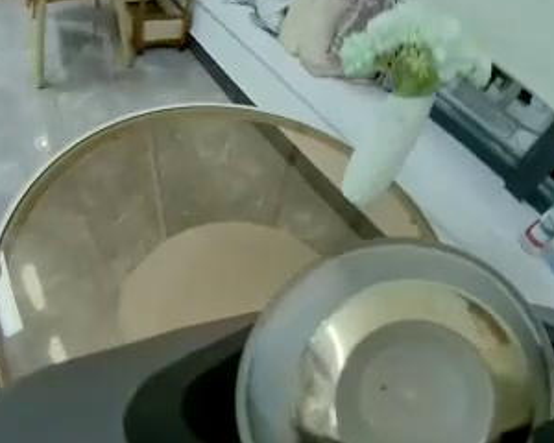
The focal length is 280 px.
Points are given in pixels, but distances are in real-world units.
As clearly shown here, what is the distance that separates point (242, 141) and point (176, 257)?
0.887 feet

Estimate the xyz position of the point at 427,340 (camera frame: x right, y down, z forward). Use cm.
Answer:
(4.2, 3.8, 7.4)

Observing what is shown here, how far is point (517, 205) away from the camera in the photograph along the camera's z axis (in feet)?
2.03

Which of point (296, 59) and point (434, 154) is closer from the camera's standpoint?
point (434, 154)

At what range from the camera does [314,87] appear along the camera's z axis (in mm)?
816

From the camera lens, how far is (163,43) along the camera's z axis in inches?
53.69

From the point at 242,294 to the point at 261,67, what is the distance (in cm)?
82.3

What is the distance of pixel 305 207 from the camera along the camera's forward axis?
633 millimetres

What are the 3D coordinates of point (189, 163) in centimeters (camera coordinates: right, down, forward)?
(-17.1, -10.6, 56.1)

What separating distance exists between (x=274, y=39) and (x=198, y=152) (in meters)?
0.59

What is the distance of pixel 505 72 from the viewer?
494 mm

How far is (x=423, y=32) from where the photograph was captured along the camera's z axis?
200mm

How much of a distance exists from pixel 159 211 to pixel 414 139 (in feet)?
1.62

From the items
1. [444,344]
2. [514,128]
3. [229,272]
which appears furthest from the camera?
[514,128]

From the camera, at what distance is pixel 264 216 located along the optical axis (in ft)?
2.21

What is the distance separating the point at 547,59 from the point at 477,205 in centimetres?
44.4

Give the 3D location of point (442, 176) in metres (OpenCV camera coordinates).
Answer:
(0.431, -0.116, 0.645)

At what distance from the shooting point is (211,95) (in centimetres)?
127.8

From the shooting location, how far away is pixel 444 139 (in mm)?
752

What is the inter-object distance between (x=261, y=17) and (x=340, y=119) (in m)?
0.46

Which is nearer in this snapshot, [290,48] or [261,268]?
[261,268]

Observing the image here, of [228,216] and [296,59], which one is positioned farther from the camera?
[296,59]

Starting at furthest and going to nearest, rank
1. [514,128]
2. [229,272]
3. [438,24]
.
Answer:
[514,128] > [229,272] > [438,24]
